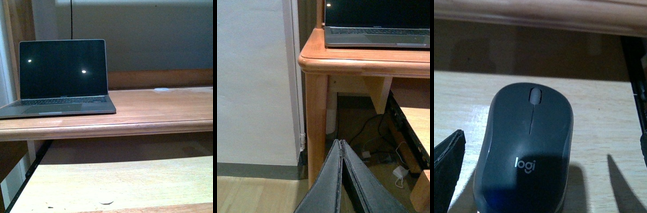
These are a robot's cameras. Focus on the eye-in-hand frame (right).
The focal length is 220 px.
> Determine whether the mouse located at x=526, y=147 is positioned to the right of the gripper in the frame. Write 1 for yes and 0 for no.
0
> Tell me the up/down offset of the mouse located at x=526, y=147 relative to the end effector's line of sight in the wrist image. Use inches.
The mouse located at x=526, y=147 is 0.5 in down.
